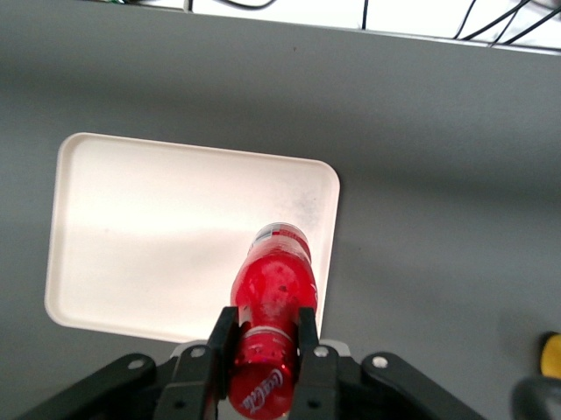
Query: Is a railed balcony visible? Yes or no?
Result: No
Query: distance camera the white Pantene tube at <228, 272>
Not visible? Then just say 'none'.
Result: none
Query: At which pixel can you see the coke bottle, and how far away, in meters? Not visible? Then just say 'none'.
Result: <272, 298>, 0.163 m
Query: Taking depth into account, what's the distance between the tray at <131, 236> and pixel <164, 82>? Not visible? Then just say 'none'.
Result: Around 0.216 m
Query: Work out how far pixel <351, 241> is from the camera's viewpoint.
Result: Around 0.457 m
